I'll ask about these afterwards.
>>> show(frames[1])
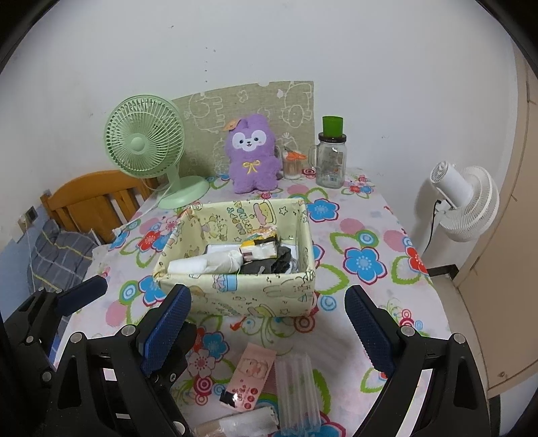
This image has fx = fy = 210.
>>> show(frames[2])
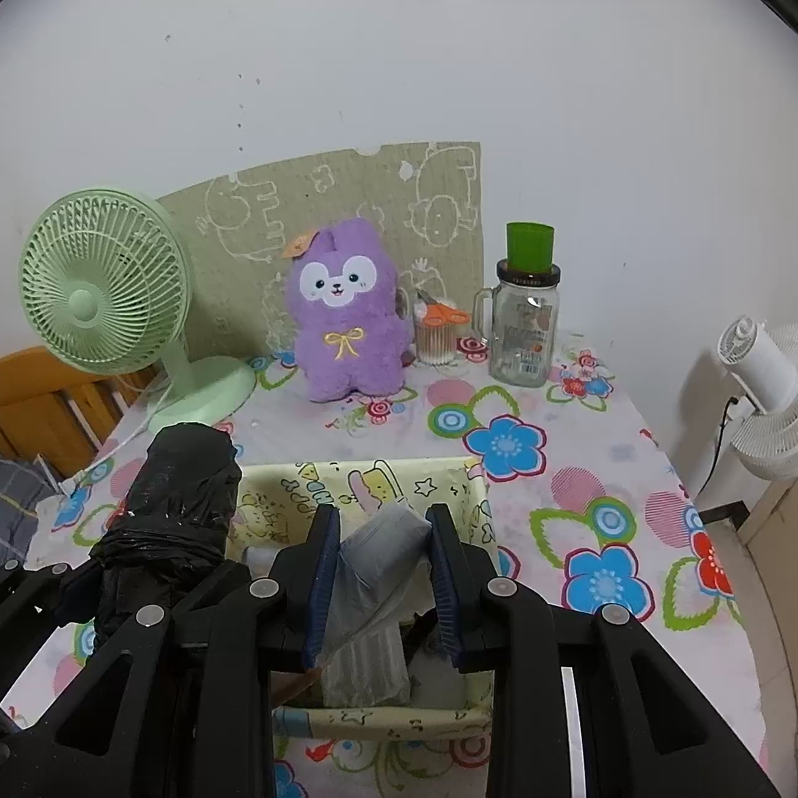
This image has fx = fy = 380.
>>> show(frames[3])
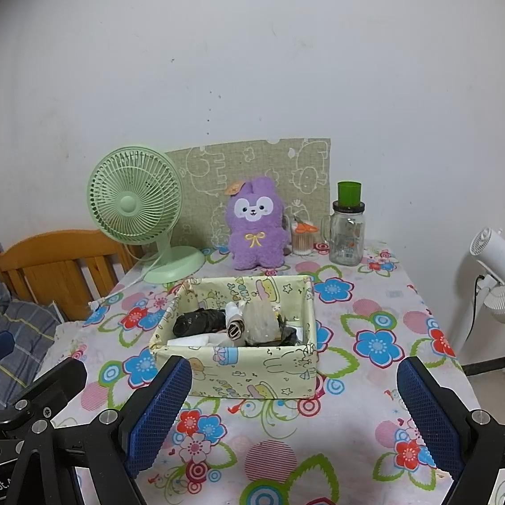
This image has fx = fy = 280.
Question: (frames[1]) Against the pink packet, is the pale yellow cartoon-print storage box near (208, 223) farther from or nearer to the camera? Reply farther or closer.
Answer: farther

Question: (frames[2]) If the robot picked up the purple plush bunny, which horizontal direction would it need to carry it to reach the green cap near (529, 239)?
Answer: right

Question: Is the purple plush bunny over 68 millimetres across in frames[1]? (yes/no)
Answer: yes

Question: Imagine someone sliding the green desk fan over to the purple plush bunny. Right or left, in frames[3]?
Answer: right

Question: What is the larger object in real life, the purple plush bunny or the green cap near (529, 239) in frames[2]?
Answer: the purple plush bunny

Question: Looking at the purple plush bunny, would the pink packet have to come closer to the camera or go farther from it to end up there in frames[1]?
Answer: farther

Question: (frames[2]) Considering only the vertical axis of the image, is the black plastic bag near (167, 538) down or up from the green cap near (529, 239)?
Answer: down

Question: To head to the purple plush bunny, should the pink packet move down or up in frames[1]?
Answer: up

